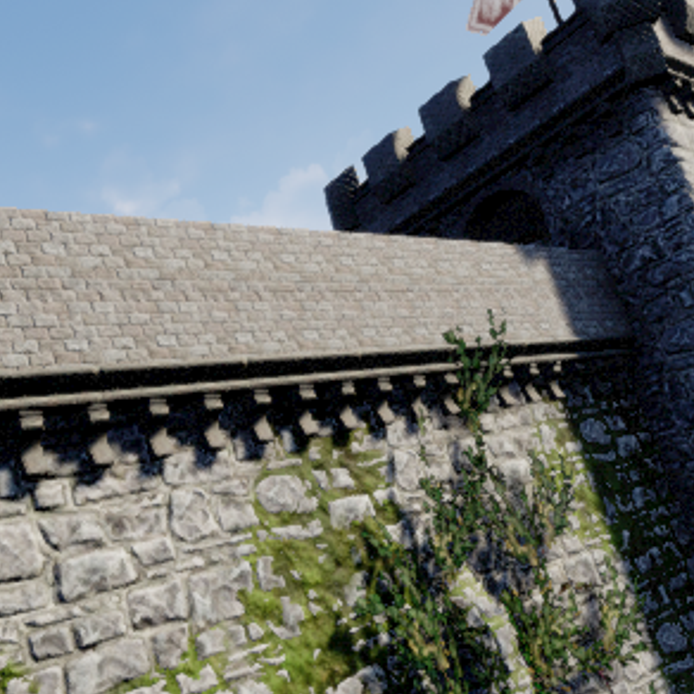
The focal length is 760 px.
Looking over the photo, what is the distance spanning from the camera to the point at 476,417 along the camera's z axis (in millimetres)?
16150

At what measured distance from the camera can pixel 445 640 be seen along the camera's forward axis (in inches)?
533

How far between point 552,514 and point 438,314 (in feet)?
16.7

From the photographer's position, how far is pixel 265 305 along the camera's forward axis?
13056 millimetres

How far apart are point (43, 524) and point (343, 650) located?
5.34m

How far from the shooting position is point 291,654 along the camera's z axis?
11252mm

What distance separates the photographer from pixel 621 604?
1695cm

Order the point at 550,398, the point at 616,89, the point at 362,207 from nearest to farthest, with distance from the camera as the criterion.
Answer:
the point at 550,398 → the point at 616,89 → the point at 362,207

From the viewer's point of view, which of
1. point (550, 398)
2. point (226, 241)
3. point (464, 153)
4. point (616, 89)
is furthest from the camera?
point (464, 153)

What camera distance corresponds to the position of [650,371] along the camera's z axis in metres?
21.6

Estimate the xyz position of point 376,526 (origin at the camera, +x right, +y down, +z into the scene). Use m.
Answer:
(0.47, 3.22, 13.52)

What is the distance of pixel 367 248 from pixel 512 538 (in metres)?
6.36

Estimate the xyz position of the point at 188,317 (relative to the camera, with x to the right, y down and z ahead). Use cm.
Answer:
(-253, -44, 1183)

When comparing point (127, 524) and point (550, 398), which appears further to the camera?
point (550, 398)

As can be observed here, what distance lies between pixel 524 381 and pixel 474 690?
24.1ft

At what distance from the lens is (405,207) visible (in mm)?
26449

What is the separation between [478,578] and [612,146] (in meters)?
13.0

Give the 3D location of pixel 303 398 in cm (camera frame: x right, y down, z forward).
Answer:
(-81, 91, 1301)

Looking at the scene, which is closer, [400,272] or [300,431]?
[300,431]

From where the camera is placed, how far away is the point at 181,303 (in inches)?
466

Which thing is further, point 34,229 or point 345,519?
point 345,519

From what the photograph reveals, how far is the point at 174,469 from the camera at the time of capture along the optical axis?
36.5 feet

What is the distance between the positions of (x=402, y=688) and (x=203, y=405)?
19.0 feet
